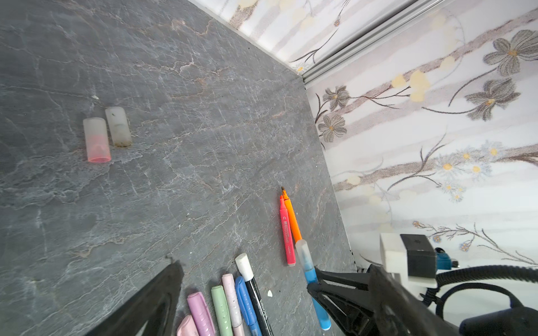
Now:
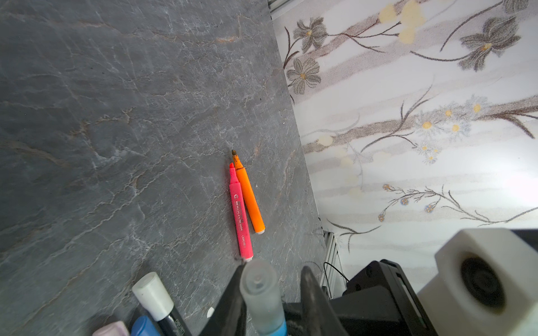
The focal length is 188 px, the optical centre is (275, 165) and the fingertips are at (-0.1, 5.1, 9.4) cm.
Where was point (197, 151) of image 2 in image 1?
[262, 187]
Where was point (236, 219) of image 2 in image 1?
[284, 234]
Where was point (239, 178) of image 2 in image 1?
[286, 206]
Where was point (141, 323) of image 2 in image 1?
[239, 279]
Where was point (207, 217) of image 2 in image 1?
[267, 229]
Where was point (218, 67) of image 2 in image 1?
[273, 134]
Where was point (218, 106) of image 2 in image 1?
[273, 158]
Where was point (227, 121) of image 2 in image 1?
[278, 167]
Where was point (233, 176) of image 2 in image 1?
[282, 204]
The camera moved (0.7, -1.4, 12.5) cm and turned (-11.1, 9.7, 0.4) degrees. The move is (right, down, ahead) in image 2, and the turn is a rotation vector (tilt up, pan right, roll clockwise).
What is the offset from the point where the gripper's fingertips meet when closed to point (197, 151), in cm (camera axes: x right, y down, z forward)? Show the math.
Match in image 1: (262, 187)
Lens distortion: small
Corrected for the turn = (262, 187) rotated by (11.1, -9.7, -0.4) degrees = (229, 151)
Parallax in x = 229 - 197 = 32 px
Pixels from centre = 229 - 275 = -46 px
Depth = (focal length * move right - pixels from centre * move ahead) / parallax = (188 * 0.7 - (-46) * 12.5) / 32 = (131.6 - (-575)) / 32 = 706.6 / 32 = 22.1 cm
Right of the camera = (x - centre x) * depth / focal length = (197 - 275) * 22.1 / 188 = -9.2 cm
Down from the camera = (y - centre y) * depth / focal length = (151 - 165) * 22.1 / 188 = -1.6 cm
Offset = (right, down, depth) - fingertips = (-9.2, -1.6, 22.1) - (-0.1, 5.1, 9.4) = (-9.1, -6.7, 12.7) cm
Would the fingertips close on that exact spot? no
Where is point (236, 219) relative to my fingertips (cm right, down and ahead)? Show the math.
Match in image 1: (284, 234)
Lens distortion: small, but non-square pixels can throw off triangulation
Estimated depth: about 24.3 cm
Right of the camera: about -5.0 cm
Down from the camera: about 6.4 cm
Offset = (right, down, depth) - fingertips = (-5.0, 6.4, 24.3) - (-0.1, 5.1, 9.4) = (-4.9, 1.3, 14.9) cm
Would the fingertips close on that exact spot? no
